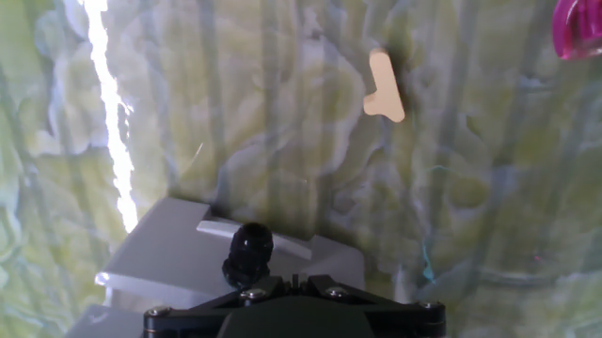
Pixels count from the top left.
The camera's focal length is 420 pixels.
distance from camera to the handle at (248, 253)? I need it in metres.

Around 0.225 metres.

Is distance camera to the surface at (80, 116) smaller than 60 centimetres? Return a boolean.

True

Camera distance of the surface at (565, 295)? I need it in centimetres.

About 33.6 centimetres from the camera.

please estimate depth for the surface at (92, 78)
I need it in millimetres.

The surface at (92, 78) sits about 300 millimetres away.

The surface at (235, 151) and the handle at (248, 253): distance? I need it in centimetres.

They're about 10.8 centimetres apart.

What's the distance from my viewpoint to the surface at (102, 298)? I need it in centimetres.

Maybe 40.8 centimetres.

